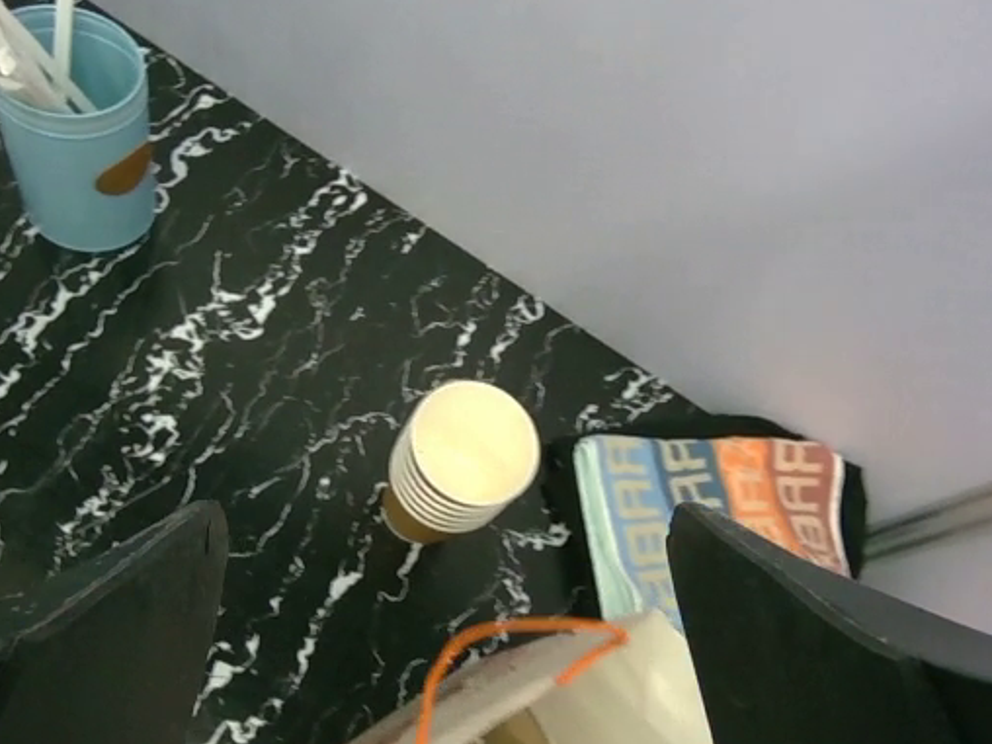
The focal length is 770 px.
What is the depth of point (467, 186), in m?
0.699
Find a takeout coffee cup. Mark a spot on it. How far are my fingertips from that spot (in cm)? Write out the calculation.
Where the fingertips would meet: at (445, 518), depth ~ 14.9 cm
Takeout coffee cup: at (467, 448), depth ~ 50.3 cm
Forward = object depth - fingertip depth = 50.3 - 14.9 = 35.4 cm
Right of the fingertips ~ 1.0 cm
Down from the fingertips ~ 0.0 cm
Distance = sqrt(forward**2 + right**2 + down**2) = sqrt(35.4**2 + 1.0**2 + 0.0**2) = 35.4 cm
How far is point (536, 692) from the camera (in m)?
0.338
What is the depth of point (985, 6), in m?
0.409
